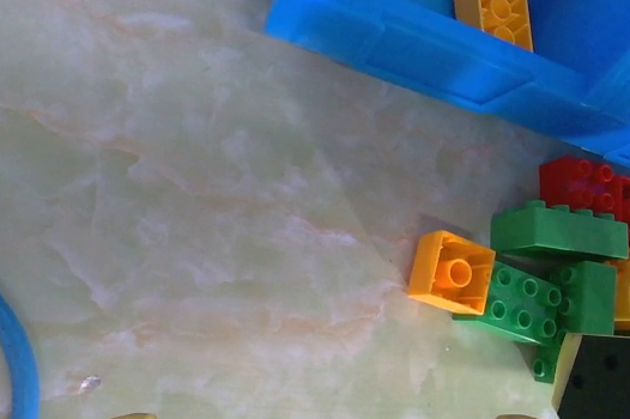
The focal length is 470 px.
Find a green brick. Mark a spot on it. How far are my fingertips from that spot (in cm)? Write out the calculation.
Where the fingertips would meet: at (325, 408), depth: about 9.5 cm
Green brick: at (531, 231), depth: about 22.7 cm
Forward = object depth - fingertip depth = 22.7 - 9.5 = 13.2 cm
Right of the fingertips: about 10.1 cm
Down from the fingertips: about -4.4 cm
Distance = sqrt(forward^2 + right^2 + down^2) = sqrt(13.2^2 + 10.1^2 + (-4.4)^2) = 17.2 cm
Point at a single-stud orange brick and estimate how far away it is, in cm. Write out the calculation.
Pixel: (452, 271)
Opposite edges: (414, 263), (489, 281)
Span in pixels = sqrt((489 - 414)^2 + (281 - 263)^2) = 77 px
Actual span: about 3.6 cm
Depth = focal length * actual span / span in pixels = 470 * 3.6 / 77 = 22.0 cm
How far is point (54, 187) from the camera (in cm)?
18.3
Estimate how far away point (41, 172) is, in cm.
18.2
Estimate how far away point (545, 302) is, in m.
0.23
